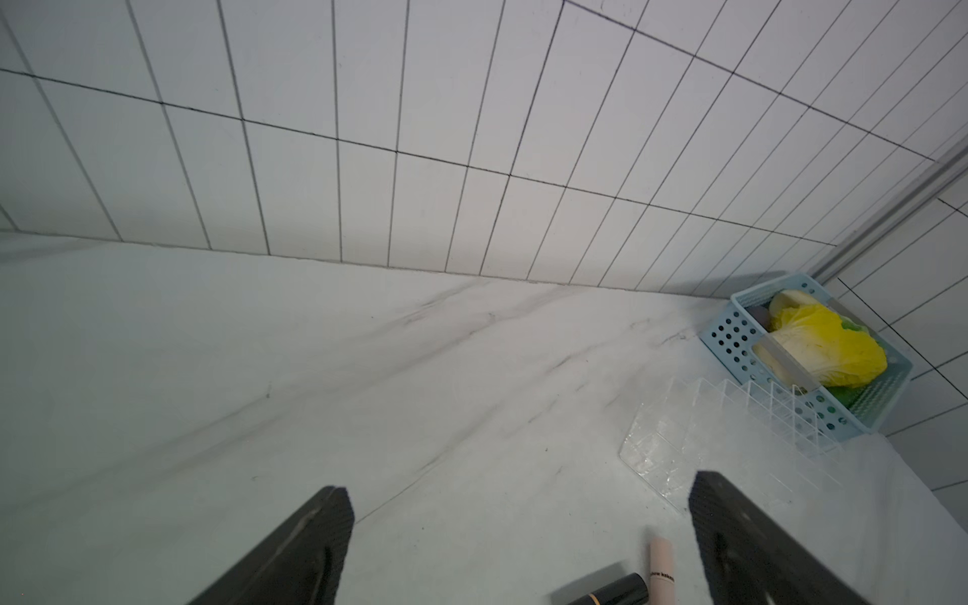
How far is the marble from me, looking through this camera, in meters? approximately 0.285m
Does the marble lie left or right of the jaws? left
